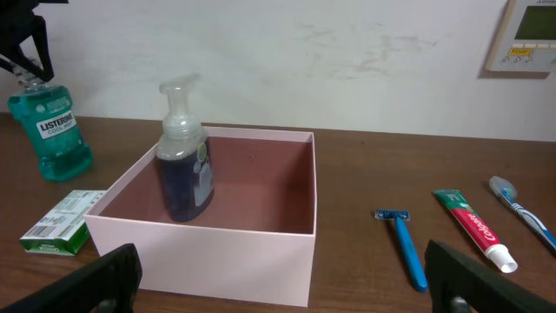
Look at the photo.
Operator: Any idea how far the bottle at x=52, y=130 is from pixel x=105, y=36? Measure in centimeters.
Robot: 27.5 centimetres.
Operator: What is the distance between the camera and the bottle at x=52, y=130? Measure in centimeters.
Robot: 40.5 centimetres.
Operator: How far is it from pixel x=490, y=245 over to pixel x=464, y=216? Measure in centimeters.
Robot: 5.1 centimetres.
